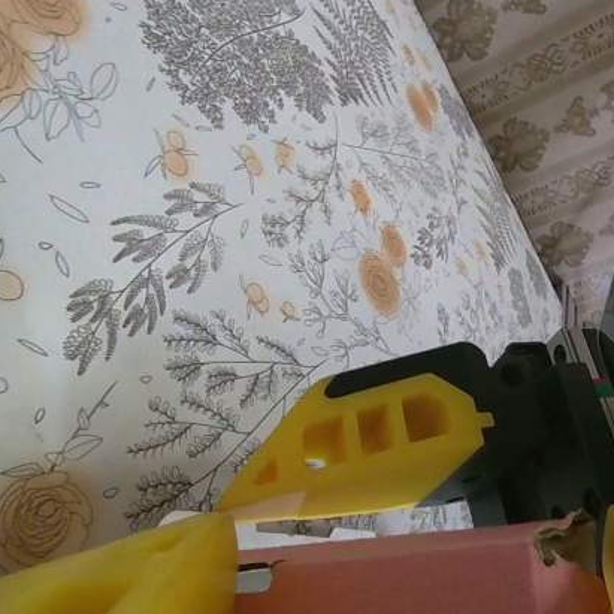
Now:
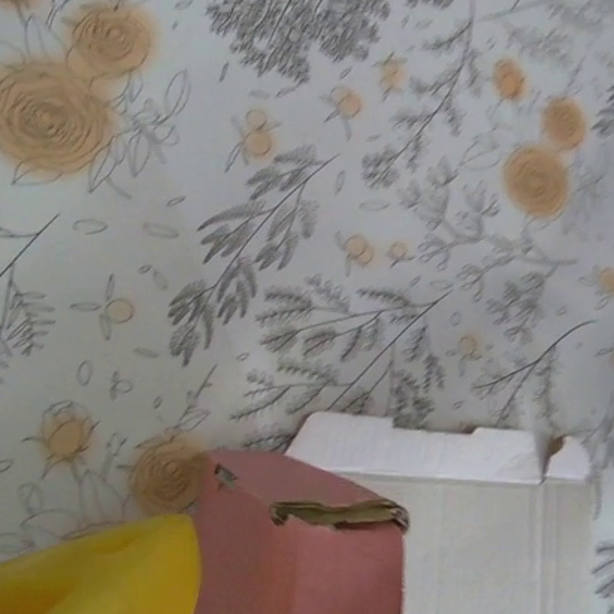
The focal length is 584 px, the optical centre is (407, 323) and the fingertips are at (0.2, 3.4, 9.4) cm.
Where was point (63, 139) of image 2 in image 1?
out of view
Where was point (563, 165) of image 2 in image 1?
[395, 277]
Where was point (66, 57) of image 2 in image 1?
out of view
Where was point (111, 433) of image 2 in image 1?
out of view
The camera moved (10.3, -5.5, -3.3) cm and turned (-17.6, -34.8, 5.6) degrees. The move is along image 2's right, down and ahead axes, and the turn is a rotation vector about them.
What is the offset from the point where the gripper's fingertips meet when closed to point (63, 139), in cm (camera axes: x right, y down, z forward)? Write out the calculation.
In image 1: out of view, so can't triangulate
Estimated depth ≈ 21.9 cm
Right of the camera ≈ -13.1 cm
Down from the camera ≈ -7.0 cm
From the fingertips = (right, down, depth) − fingertips = (-13.1, -7.0, 21.9) − (0.2, 3.4, 9.4) = (-13.3, -10.4, 12.5) cm
Between the fingers? no
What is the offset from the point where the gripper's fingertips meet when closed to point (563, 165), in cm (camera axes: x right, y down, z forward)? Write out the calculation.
In image 1: (395, 277)
Lens distortion: small
Corrected for the turn = (395, 277) rotated by (17.6, 34.8, -5.6) degrees = (798, 29)
Shift in x = 798 − 563 = 235 px
Pixels from centre = 798 − 407 = 391 px
Depth = (focal length × move right − pixels from centre × move ahead) ÷ shift = (584 × 10.3 − 391 × (-3.3)) ÷ 235 = (6015.2 − (-1290.3)) ÷ 235 = 7305.5 ÷ 235 = 31.1 cm
Right of the camera = (x − centre x) × depth ÷ focal length = (563 − 407) × 31.1 ÷ 584 = 8.3 cm
Down from the camera = (y − centre y) × depth ÷ focal length = (165 − 323) × 31.1 ÷ 584 = -8.4 cm
From the fingertips = (right, down, depth) − fingertips = (8.3, -8.4, 31.1) − (0.2, 3.4, 9.4) = (8.1, -11.8, 21.7) cm
Between the fingers? no
